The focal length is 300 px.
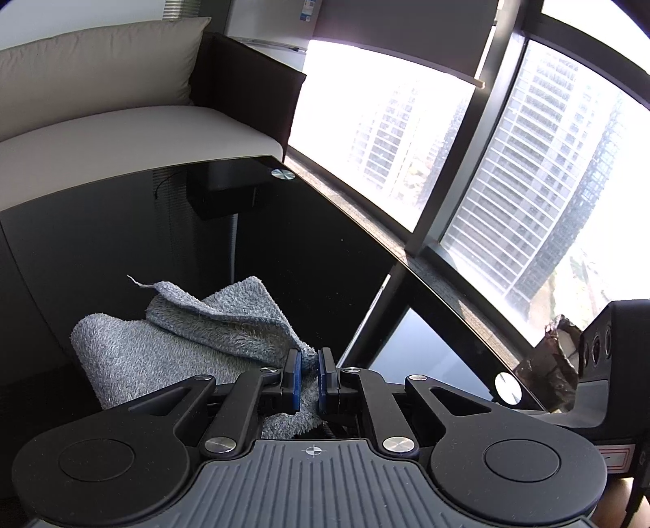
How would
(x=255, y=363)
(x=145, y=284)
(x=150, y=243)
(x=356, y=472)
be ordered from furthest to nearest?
(x=150, y=243) → (x=145, y=284) → (x=255, y=363) → (x=356, y=472)

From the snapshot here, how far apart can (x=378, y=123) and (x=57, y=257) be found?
120.0cm

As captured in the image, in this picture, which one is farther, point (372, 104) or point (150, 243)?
point (372, 104)

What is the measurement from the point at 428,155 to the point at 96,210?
1.057 metres

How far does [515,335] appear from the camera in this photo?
2.985 feet

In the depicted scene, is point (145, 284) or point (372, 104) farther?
point (372, 104)

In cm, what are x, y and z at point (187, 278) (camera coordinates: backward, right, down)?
(-26.2, -11.5, -0.6)

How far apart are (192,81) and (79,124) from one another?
50.5 cm

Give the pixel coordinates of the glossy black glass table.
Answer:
(325, 252)

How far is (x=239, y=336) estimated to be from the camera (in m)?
0.191

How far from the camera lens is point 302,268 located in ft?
1.013

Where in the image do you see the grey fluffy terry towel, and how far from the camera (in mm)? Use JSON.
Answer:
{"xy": [183, 345], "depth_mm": 183}

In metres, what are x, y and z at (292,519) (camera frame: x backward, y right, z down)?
(-0.041, -0.004, 0.041)

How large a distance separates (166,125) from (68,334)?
0.696m

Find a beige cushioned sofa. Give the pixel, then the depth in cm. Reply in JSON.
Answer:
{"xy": [102, 102], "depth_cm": 69.7}

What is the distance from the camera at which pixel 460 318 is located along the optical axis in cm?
31.1

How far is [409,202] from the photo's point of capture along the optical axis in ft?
3.759

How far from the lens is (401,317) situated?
0.290 m

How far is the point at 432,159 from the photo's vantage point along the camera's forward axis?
99.2 cm

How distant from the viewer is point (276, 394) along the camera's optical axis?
0.319 ft
